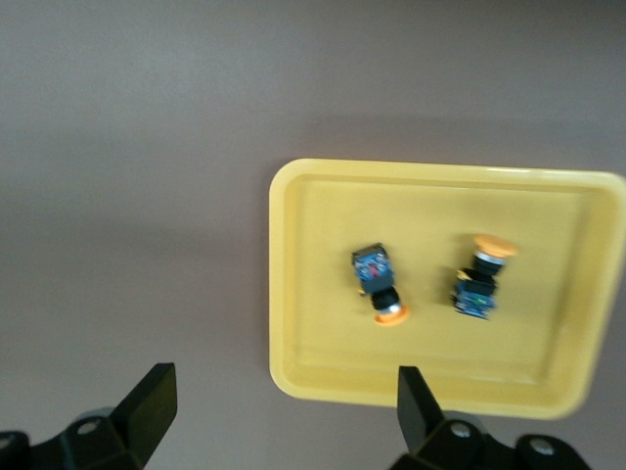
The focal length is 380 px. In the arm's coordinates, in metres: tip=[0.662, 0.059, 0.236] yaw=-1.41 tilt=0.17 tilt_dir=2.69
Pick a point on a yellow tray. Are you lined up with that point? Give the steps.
Yellow tray: pixel (522, 362)
Going straight down, the gripper lands at: (325, 235)
Gap right in the image: about 0.218 m
Gap up in the image: about -0.144 m
Image right, in the arm's axes = (cos(yaw), sin(yaw)) = (cos(-1.41), sin(-1.41)) = (0.160, -0.987)
Image up, in the arm's axes = (-sin(yaw), cos(yaw)) = (0.987, 0.160)
Move = gap right * image right + gap up * image up = 0.218 * (0.160, -0.987) + (-0.144) * (0.987, 0.160) = (-0.107, -0.238) m
New position = tip + move = (0.662, 0.059) + (-0.107, -0.238) = (0.555, -0.179) m
Length of the move = sqrt((-0.107)^2 + (-0.238)^2) = 0.261 m
Lined up (within 0.02 m)? 0.261 >= 0.02, so no
